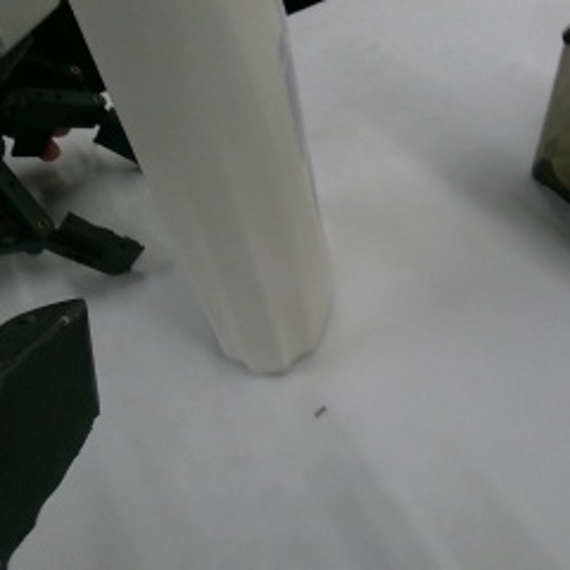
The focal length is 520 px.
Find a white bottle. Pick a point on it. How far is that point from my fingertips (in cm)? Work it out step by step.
Where the fingertips would meet: at (341, 314), depth ~ 11.2 cm
White bottle: at (191, 55), depth ~ 12.7 cm
Ahead = object depth - fingertip depth = 12.7 - 11.2 = 1.5 cm
Right of the fingertips ~ -3.6 cm
Down from the fingertips ~ -6.3 cm
Distance = sqrt(ahead**2 + right**2 + down**2) = sqrt(1.5**2 + (-3.6)**2 + (-6.3)**2) = 7.4 cm
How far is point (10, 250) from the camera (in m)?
0.229
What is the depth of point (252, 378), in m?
0.223
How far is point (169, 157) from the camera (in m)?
0.148
